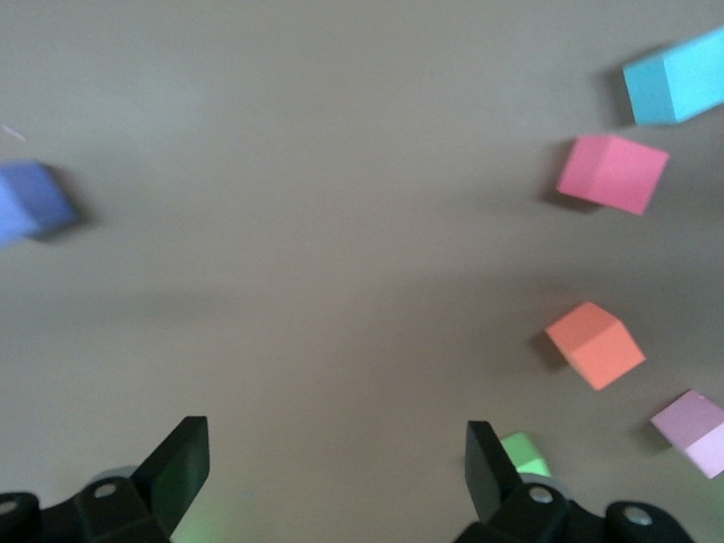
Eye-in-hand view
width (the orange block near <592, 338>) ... 2.5 in
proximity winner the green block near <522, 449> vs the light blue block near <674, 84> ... The light blue block
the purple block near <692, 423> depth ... 20.3 in
